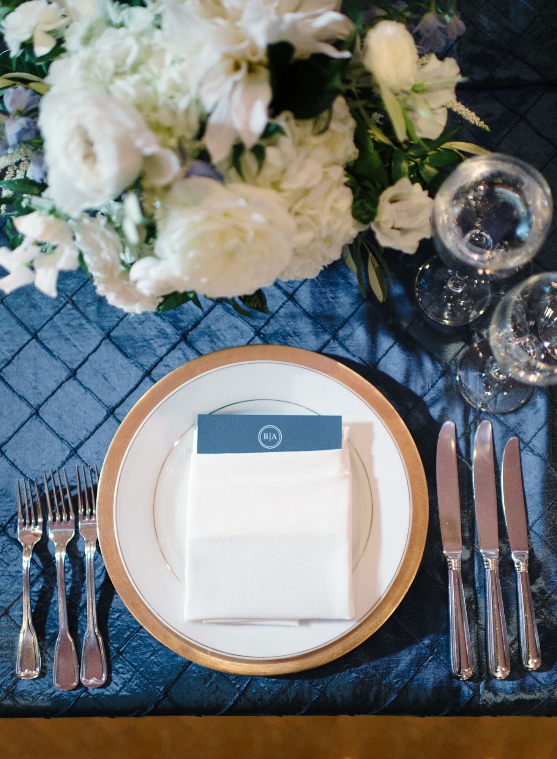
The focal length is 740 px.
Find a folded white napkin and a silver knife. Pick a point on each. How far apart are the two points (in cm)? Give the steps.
Folded white napkin: pixel (270, 536), depth ≈ 66.8 cm
Silver knife: pixel (453, 549), depth ≈ 68.6 cm
Offset across the image ≈ 16.9 cm
Depth offset = 68.6 - 66.8 = 1.8 cm
Total distance = √(offset across the image² + depth offset²) = √(16.9² + 1.8²) = 17.0 cm
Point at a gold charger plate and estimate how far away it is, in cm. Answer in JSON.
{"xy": [377, 609], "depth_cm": 66.5}
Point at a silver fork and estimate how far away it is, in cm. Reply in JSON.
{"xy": [60, 542], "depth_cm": 69.6}
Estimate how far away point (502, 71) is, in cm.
74.7
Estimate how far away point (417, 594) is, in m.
0.694
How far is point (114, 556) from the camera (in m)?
0.669
